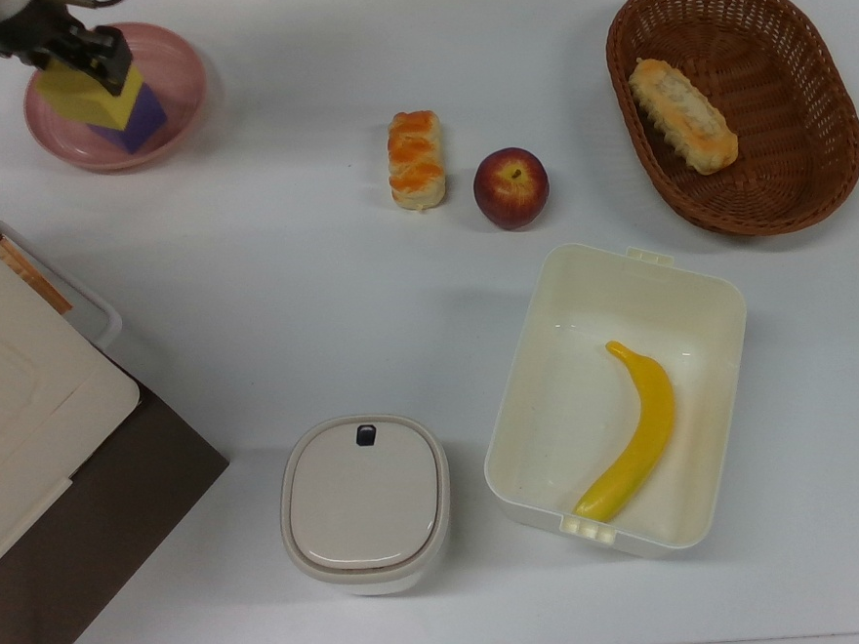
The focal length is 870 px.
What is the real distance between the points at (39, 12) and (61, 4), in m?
0.03
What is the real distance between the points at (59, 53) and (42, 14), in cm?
6.2
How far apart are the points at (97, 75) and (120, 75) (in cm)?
2.9
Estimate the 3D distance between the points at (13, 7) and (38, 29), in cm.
4.3
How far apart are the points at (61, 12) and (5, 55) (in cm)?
12.0
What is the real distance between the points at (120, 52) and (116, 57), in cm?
1.0
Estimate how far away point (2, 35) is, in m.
0.68
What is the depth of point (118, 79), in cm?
78.1
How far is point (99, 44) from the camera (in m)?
0.73
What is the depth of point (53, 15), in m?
0.69
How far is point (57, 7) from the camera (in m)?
0.70
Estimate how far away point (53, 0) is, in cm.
69.0
